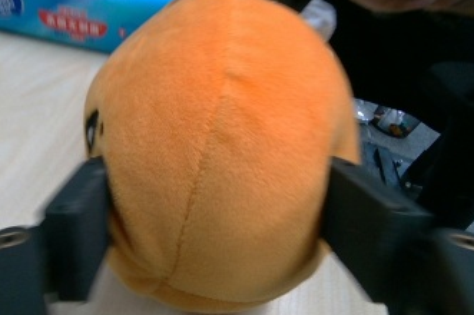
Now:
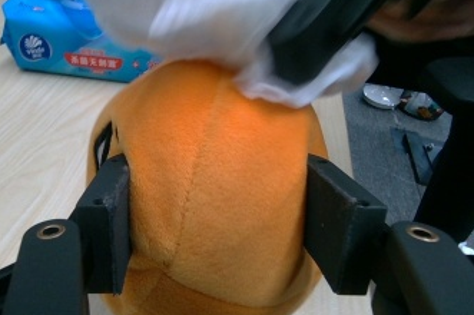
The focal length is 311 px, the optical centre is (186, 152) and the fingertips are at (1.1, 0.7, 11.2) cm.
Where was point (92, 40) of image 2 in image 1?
out of view
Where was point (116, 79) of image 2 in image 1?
[98, 48]
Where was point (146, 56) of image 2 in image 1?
[135, 23]
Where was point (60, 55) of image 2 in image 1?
[34, 12]
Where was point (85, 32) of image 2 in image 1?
out of view
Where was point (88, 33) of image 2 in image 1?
out of view
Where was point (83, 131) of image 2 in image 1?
[55, 99]
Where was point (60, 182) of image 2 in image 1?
[19, 155]
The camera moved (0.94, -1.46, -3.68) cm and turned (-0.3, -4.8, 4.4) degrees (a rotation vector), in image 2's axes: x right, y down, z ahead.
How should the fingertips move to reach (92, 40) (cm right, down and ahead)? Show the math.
In image 1: out of view, so can't triangulate
Depth: about 30.3 cm
Right of the camera = (x - centre x) * depth / focal length = (92 - 186) * 30.3 / 311 = -9.2 cm
Down from the camera = (y - centre y) * depth / focal length = (40 - 152) * 30.3 / 311 = -10.9 cm
From the fingertips = (right, down, depth) - fingertips = (-9.2, -10.9, 30.3) - (1.1, 0.7, 11.2) = (-10.3, -11.6, 19.1) cm
Would the fingertips close on that exact spot? no
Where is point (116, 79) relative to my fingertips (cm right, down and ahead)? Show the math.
In image 1: (98, 48)
Lens distortion: small
Corrected for the turn = (98, 48) rotated by (0.3, 4.8, -4.4) degrees = (118, 54)
Disparity in y = 54 - 79 = -25 px
Pixels from centre = 54 - 152 = -98 px
Depth = (focal length * move down - pixels from centre * move ahead) / disparity = (311 * (-1.46) - (-98) * (-3.68)) / (-25) = (-454.06 - 360.64) / (-25) = -814.7 / (-25) = 32.6 cm
Right of the camera = (x - centre x) * depth / focal length = (116 - 186) * 32.6 / 311 = -7.3 cm
Down from the camera = (y - centre y) * depth / focal length = (79 - 152) * 32.6 / 311 = -7.7 cm
From the fingertips = (right, down, depth) - fingertips = (-7.3, -7.7, 32.6) - (1.1, 0.7, 11.2) = (-8.4, -8.4, 21.4) cm
Would the fingertips close on that exact spot? no
